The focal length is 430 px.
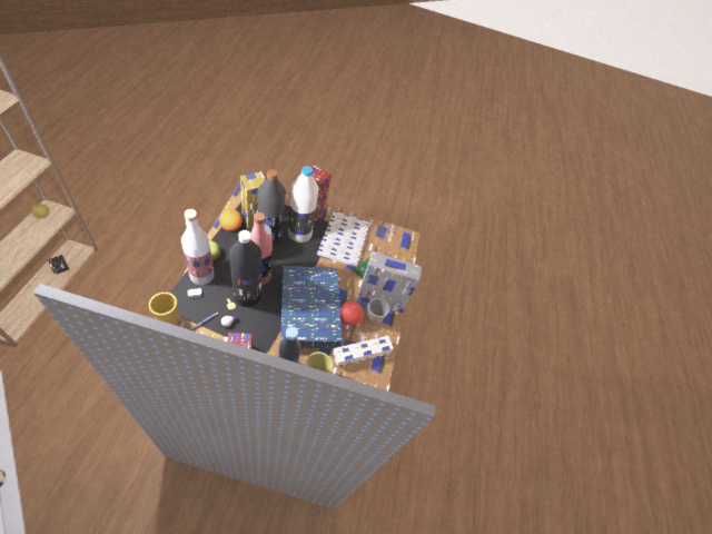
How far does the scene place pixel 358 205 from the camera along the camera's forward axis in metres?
2.921

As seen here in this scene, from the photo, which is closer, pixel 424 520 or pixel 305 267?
pixel 305 267

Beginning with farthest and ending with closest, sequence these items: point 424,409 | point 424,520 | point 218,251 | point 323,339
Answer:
1. point 424,520
2. point 218,251
3. point 323,339
4. point 424,409

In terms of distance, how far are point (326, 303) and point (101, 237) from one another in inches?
67.36

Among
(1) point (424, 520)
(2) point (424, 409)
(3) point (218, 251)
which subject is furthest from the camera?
(1) point (424, 520)

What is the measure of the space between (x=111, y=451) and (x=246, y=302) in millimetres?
1073

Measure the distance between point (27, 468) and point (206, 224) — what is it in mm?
1438

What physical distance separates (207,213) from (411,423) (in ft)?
7.147

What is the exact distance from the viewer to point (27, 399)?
6.198ft

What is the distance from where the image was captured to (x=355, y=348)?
1328mm

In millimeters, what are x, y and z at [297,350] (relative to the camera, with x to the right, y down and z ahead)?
(-158, 227, 1171)

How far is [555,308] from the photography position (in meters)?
2.705

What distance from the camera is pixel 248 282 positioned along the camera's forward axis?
1270 millimetres

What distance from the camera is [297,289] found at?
1.394 metres

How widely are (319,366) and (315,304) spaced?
19.6 centimetres

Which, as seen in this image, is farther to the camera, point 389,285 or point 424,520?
point 424,520

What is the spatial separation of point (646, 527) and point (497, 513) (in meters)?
0.741

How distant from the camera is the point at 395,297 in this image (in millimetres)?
1413

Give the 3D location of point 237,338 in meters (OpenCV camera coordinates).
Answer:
(-0.338, 0.205, 1.234)

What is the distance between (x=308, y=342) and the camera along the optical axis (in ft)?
4.278

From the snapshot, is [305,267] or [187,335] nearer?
[187,335]

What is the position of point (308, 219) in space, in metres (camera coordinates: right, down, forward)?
(-0.162, -0.162, 1.483)

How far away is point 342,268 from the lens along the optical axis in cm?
154.2
